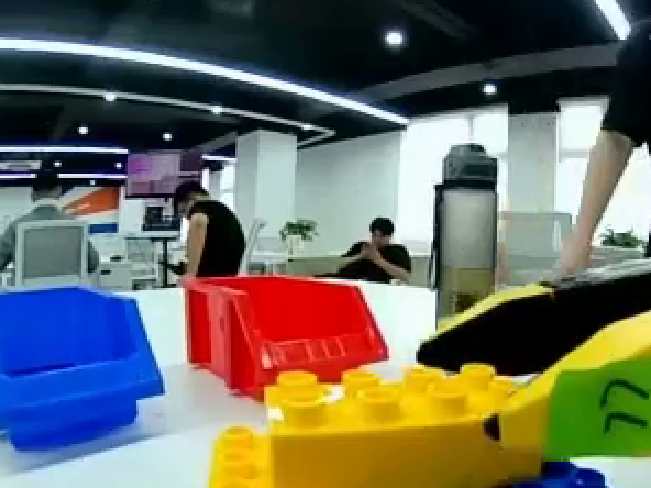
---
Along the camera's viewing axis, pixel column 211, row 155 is 20ft out.
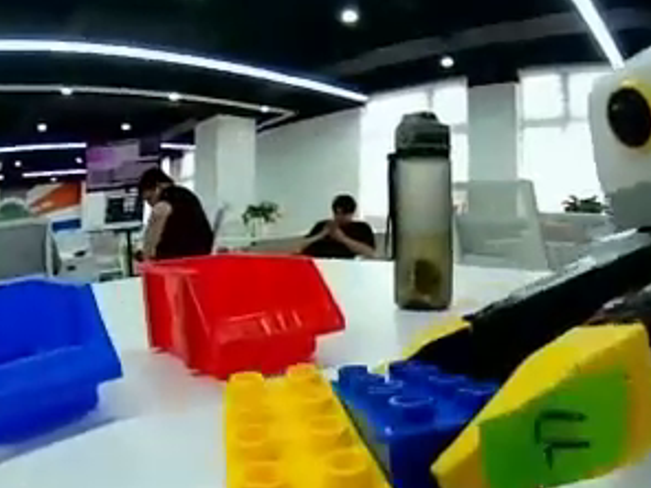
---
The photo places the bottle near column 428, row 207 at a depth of 2ft.
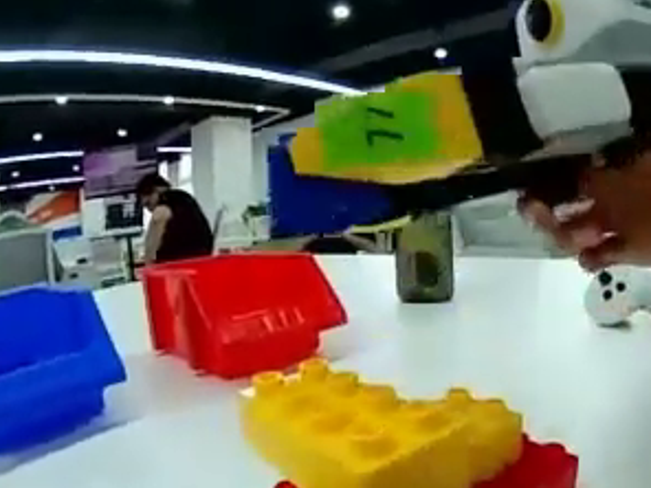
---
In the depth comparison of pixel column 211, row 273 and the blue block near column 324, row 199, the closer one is the blue block near column 324, row 199.
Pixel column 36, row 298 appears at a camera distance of 1ft.
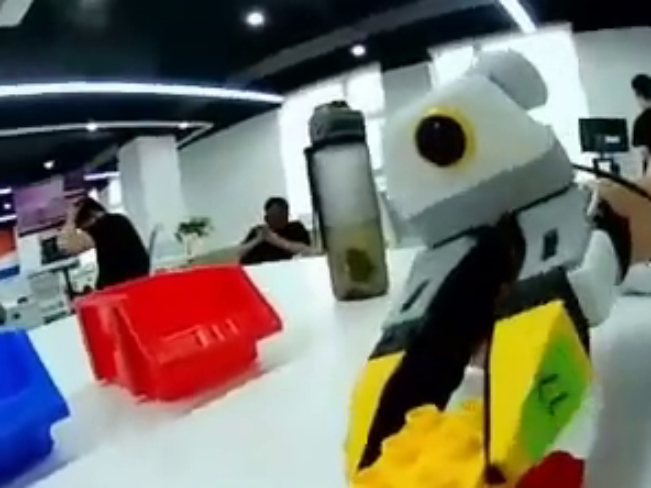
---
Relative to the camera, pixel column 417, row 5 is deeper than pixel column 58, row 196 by 4ft.
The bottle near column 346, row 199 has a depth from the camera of 2ft.
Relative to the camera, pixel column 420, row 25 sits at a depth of 15ft.
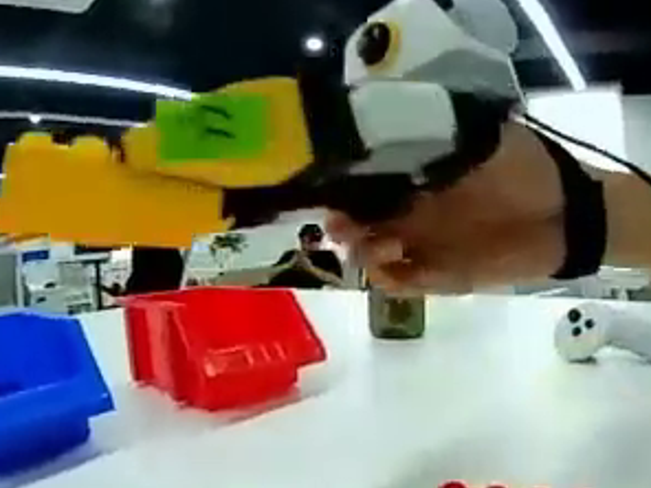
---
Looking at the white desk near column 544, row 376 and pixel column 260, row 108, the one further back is the white desk near column 544, row 376.
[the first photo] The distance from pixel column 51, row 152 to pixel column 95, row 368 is 22ft.
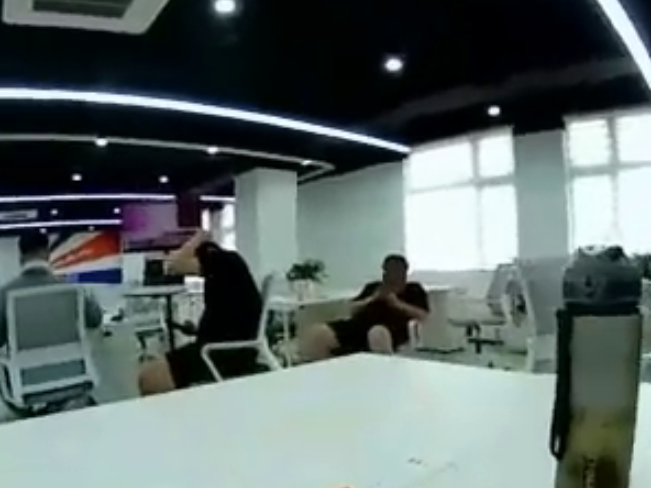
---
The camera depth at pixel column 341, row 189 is 20ft.
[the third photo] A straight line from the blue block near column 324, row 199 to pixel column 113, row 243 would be 12ft long.
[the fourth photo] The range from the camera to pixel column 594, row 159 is 13ft.
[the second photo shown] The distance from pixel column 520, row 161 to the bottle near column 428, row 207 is 16ft.
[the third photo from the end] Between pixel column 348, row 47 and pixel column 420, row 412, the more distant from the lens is pixel column 348, row 47.
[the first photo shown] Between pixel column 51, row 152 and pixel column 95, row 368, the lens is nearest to pixel column 95, row 368.
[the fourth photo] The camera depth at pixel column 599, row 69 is 14ft.
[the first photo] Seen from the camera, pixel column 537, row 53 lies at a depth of 13ft.
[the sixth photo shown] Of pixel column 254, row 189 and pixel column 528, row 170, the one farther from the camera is pixel column 254, row 189.
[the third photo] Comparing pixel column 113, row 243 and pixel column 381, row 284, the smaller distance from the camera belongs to pixel column 381, row 284.
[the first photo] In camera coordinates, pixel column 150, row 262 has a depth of 12ft.
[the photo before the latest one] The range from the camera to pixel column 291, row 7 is 11ft.
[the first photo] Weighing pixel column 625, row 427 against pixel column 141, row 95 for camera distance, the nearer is pixel column 625, row 427.
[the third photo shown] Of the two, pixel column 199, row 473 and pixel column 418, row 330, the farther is pixel column 418, row 330.
